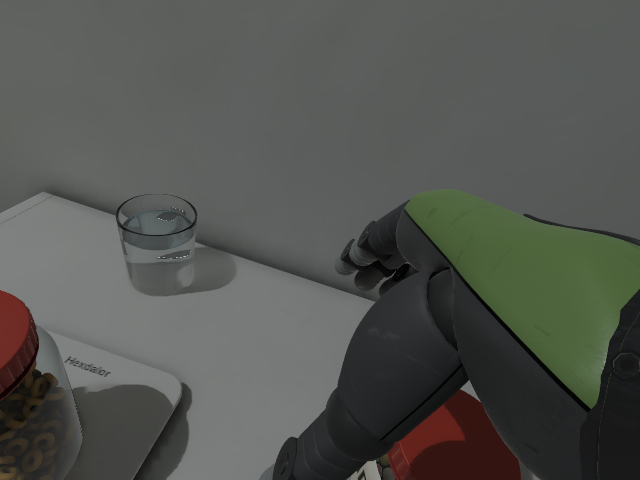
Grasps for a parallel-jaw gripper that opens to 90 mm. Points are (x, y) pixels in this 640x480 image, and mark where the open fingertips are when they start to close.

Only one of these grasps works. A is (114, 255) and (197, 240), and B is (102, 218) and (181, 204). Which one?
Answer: A

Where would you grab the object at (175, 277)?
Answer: [[114, 252], [200, 247]]

